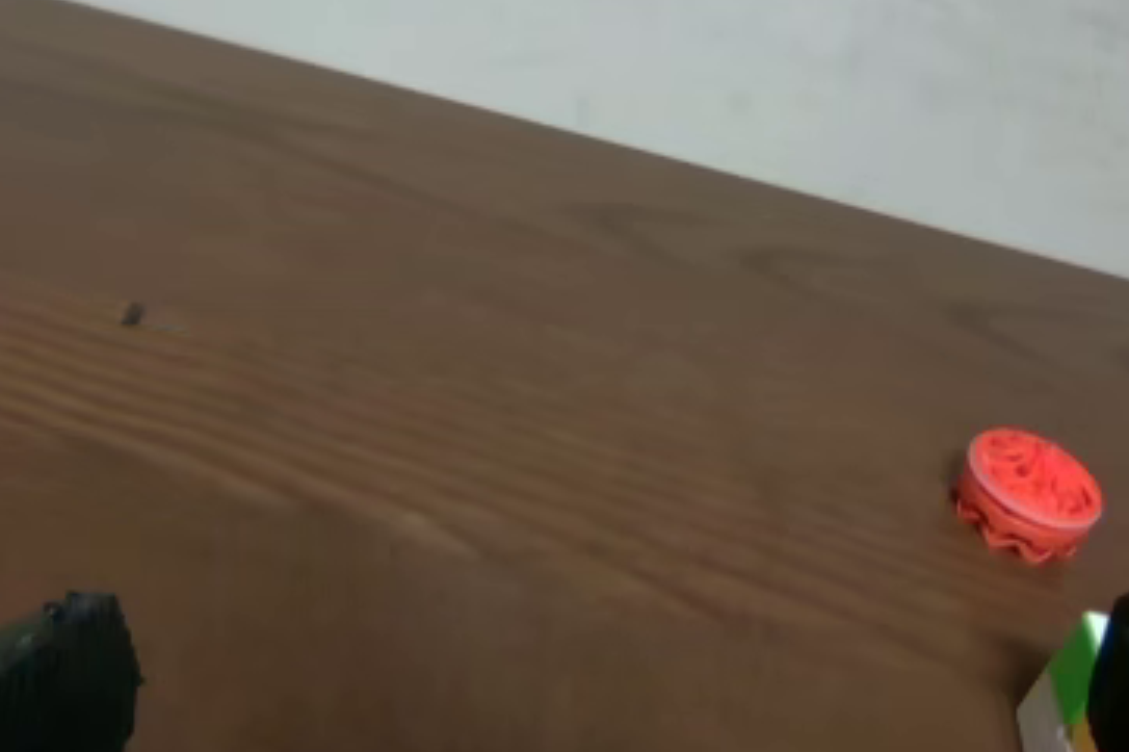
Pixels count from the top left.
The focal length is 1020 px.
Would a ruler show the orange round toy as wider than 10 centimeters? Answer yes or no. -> no
